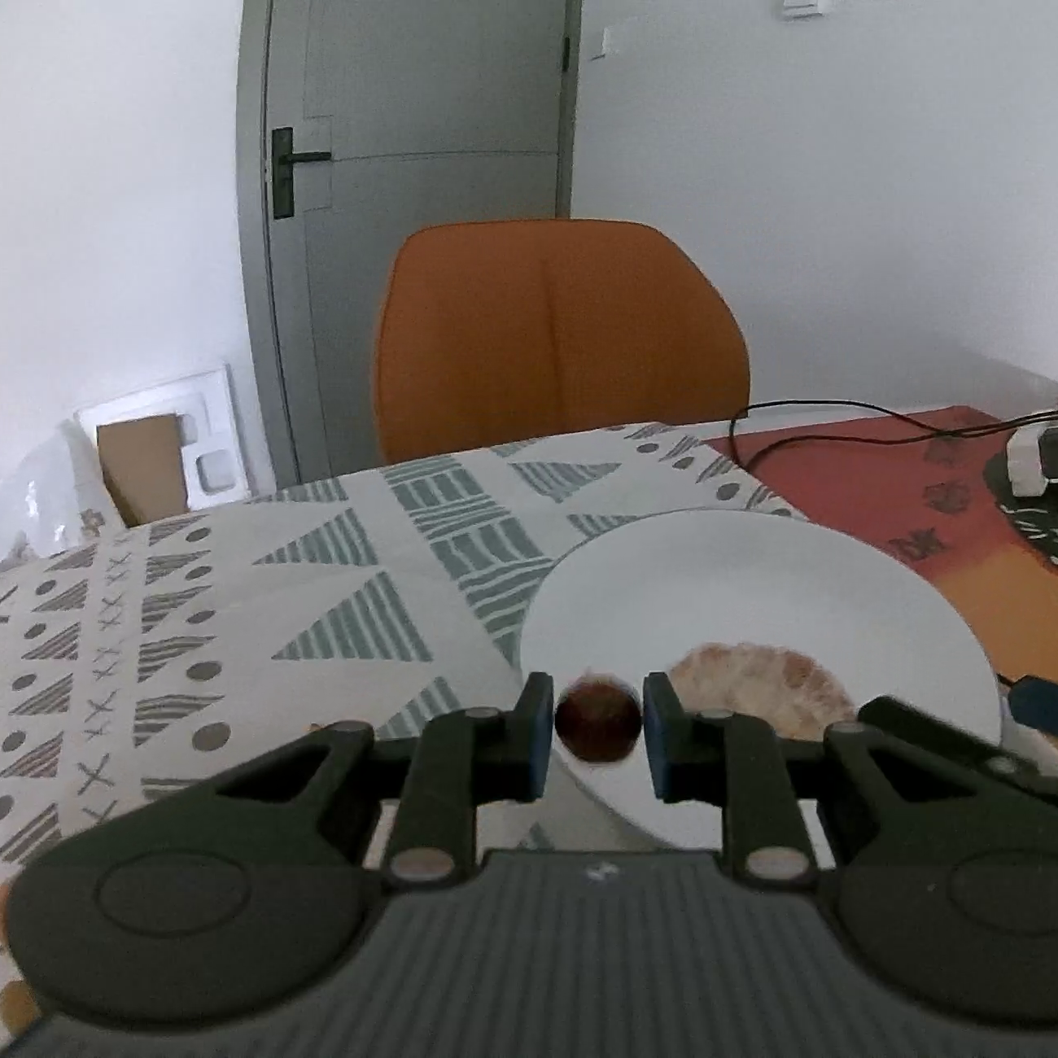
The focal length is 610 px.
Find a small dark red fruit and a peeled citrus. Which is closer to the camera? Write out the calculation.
Small dark red fruit: pixel (597, 727), depth: about 13.1 cm
Peeled citrus: pixel (762, 680), depth: about 24.2 cm
Depths: 13.1 < 24.2
Closer to the camera: small dark red fruit
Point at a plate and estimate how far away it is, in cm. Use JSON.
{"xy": [811, 570], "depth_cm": 30.2}
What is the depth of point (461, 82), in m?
1.184
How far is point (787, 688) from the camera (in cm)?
23.8
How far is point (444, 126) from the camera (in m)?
1.235
